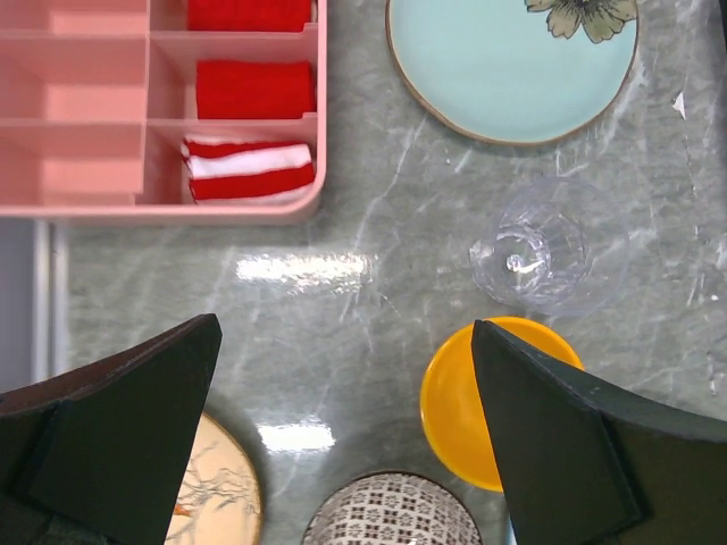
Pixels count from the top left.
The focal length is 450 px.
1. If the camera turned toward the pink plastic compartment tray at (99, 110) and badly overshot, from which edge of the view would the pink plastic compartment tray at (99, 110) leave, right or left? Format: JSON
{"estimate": "right"}
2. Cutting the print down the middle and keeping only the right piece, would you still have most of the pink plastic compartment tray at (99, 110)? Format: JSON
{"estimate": "no"}
